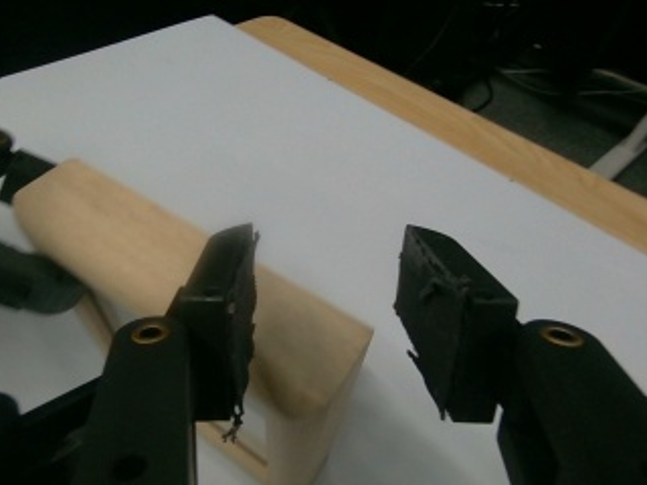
Query: Camera distance of the point at (488,176)? No need to be exact.
Result: 358mm
Query: How far off is the point at (57,433) from whoever took this picture? No need to be exact.
Result: 60mm
Query: what is distance of the point at (126,150) to the camera
No need to be exact.
Result: 341mm
